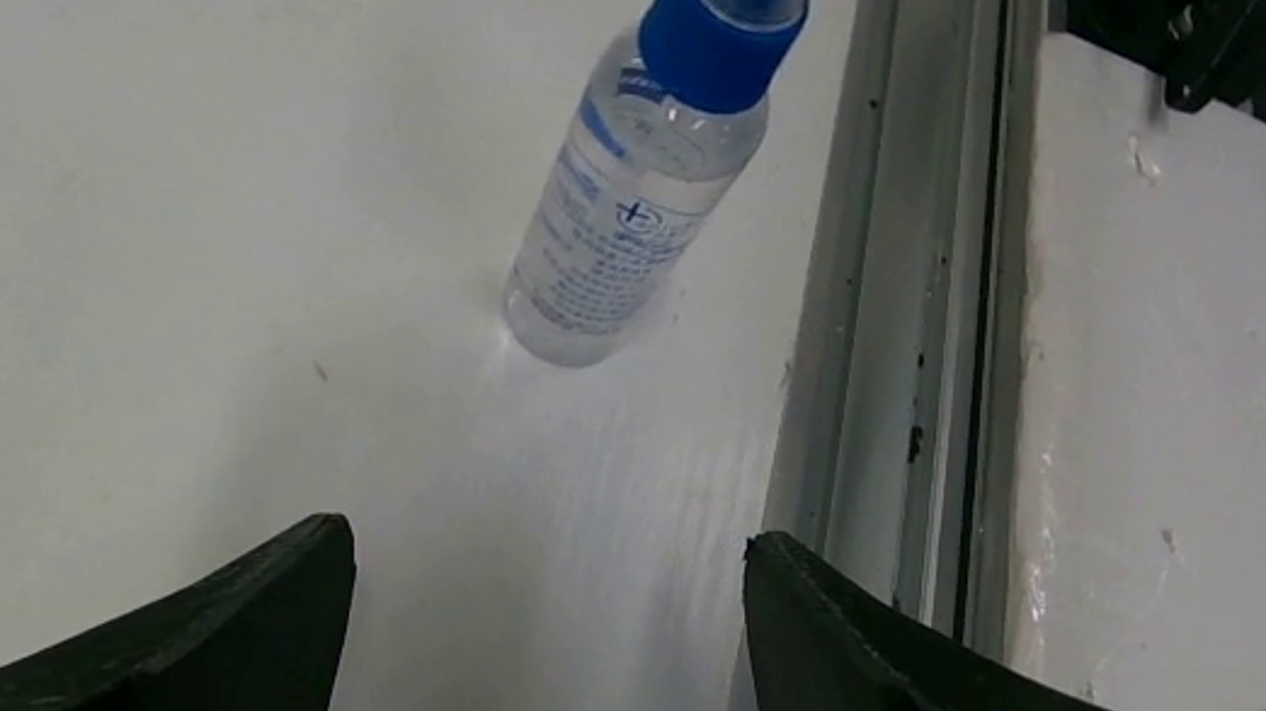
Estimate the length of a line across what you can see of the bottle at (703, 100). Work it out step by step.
Real size ~ 3.0 cm
Edges: (604, 51), (764, 131)
Apparent size = sqrt((764 - 604)**2 + (131 - 51)**2) = 179 px
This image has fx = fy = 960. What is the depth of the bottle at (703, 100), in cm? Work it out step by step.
Depth = focal length * real size / apparent size = 960 * 3.0 / 179 = 16.1 cm
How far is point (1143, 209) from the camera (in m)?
0.300
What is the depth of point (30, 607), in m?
0.180
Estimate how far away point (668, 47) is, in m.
0.146
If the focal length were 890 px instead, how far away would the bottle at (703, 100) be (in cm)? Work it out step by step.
Depth = focal length * real size / apparent size = 890 * 3.0 / 179 = 14.9 cm
